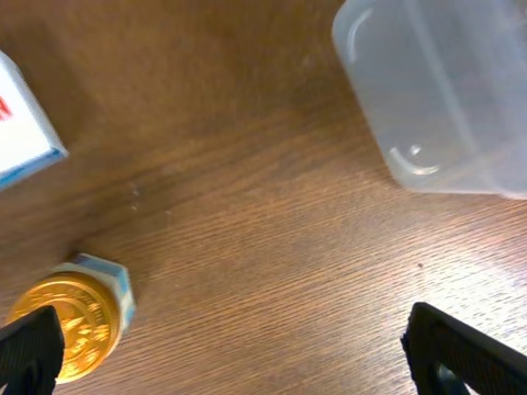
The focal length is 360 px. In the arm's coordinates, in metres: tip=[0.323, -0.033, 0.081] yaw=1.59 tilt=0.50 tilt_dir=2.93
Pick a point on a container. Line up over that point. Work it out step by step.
Container: at (467, 69)
Going straight down, the gripper lands at: (212, 268)
Gap right in the image ≈ 0.152 m
Gap up in the image ≈ 0.117 m
Image right, in the arm's axes = (cos(yaw), sin(yaw)) = (cos(1.59), sin(1.59)) = (-0.019, 1.000)
Image up, in the arm's axes = (-sin(yaw), cos(yaw)) = (-1.000, -0.019)
Move = gap right × image right + gap up × image up = 0.152 × (-0.019, 1.000) + 0.117 × (-1.000, -0.019) = (-0.120, 0.150) m
New position = tip + move = (0.323, -0.033) + (-0.120, 0.150) = (0.203, 0.117) m
Distance to move = √((-0.120)² + 0.150²) = 0.192 m
Lined up already (within 0.02 m)? 0.192 ≥ 0.02, so no
